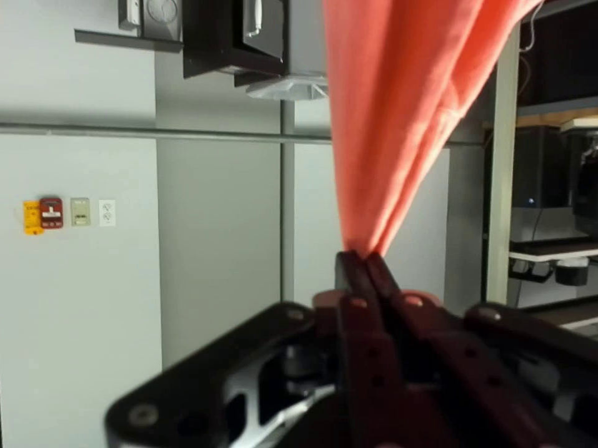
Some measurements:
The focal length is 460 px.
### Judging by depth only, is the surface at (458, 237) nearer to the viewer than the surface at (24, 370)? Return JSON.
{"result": false}

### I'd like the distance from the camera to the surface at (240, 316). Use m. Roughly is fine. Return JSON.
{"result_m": 2.6}

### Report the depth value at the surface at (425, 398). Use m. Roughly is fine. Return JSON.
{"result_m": 0.1}

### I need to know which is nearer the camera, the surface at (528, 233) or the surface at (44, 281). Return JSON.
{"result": "surface at (44, 281)"}

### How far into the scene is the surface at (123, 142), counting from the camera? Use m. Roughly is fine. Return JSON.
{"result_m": 2.0}

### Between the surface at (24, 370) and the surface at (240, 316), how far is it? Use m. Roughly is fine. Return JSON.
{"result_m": 1.1}

